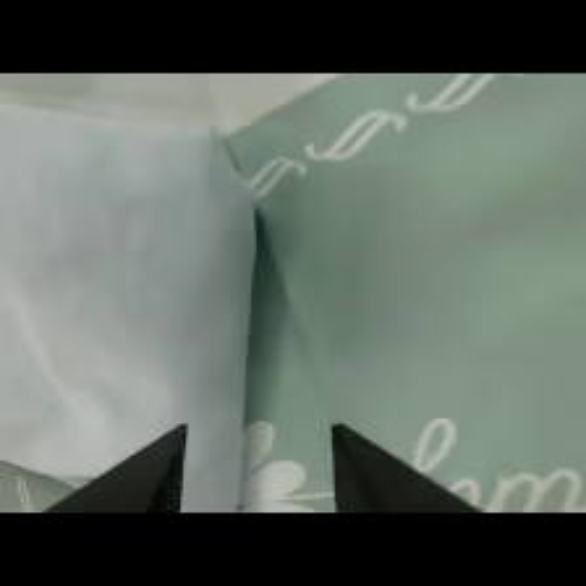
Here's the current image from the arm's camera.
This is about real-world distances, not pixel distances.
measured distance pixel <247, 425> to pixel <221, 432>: 13 mm.
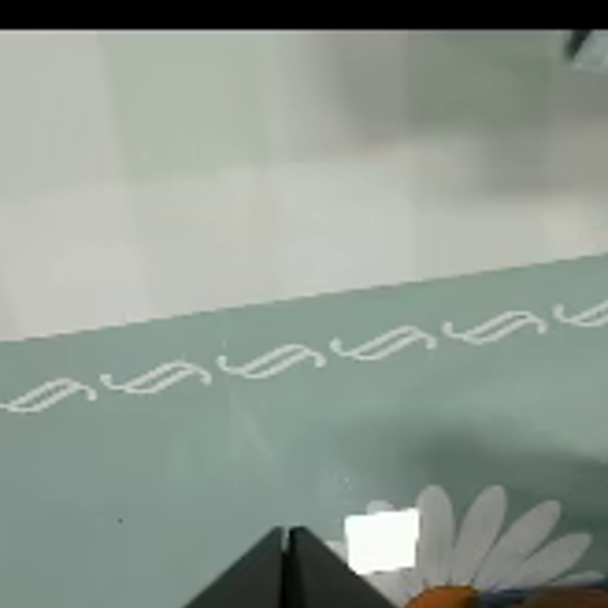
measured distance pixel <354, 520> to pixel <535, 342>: 90 mm.
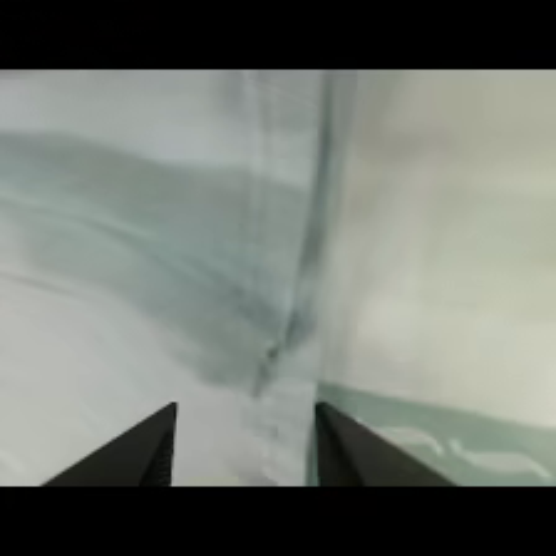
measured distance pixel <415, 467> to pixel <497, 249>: 68 mm.
